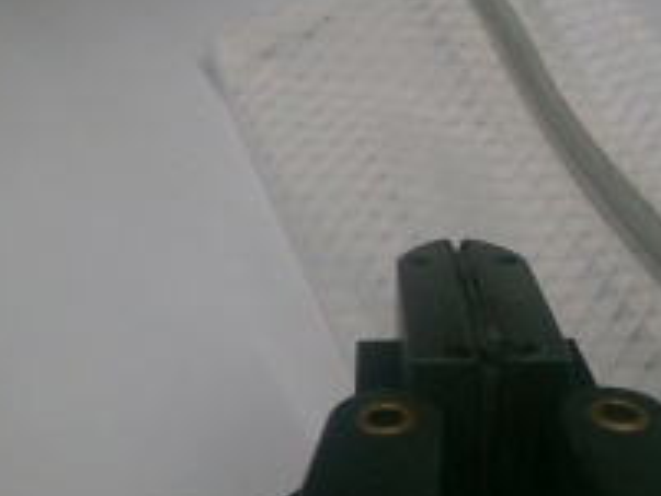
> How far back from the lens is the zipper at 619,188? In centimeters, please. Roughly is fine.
18cm
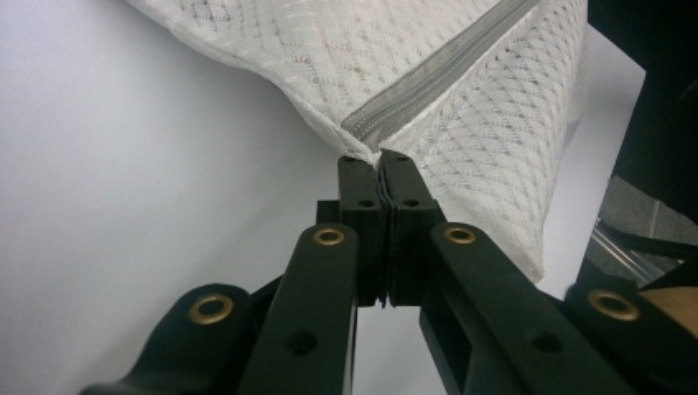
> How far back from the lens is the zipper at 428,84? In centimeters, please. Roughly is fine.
17cm
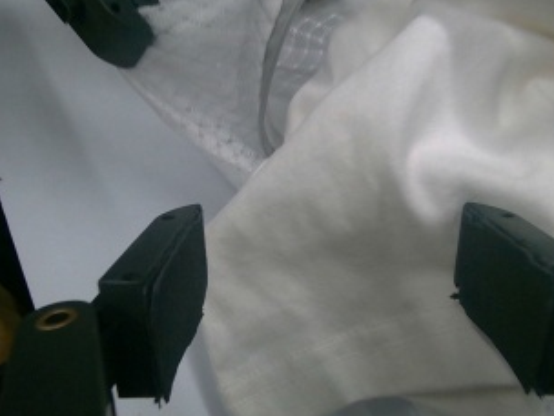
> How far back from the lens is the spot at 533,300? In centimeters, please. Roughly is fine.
7cm
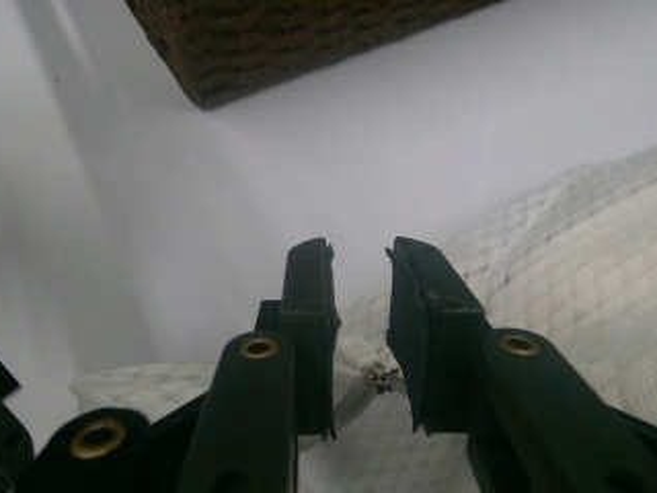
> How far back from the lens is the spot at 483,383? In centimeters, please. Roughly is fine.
7cm
